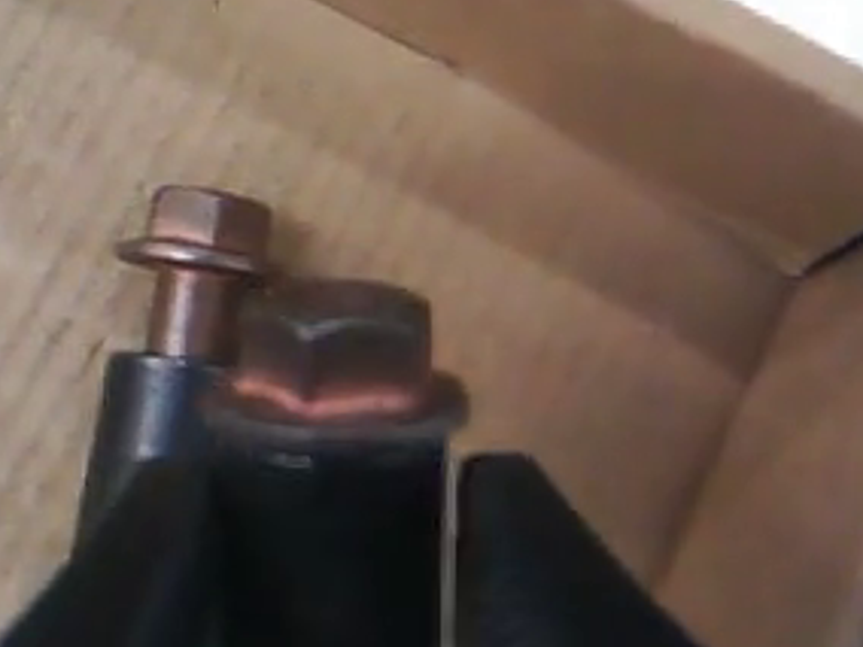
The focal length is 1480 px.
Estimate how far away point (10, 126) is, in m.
0.19
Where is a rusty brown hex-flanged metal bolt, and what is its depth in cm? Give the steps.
Location: (202, 247)
Endpoints: (184, 358), (199, 188)
Size in the image = sqrt((199 - 184)^2 + (358 - 188)^2) = 171 px
Real size: about 2.0 cm
Distance from the camera = focal length * real size / size in the image = 1480 * 2.0 / 171 = 17.3 cm
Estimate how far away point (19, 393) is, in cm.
18.0
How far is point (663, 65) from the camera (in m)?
0.16
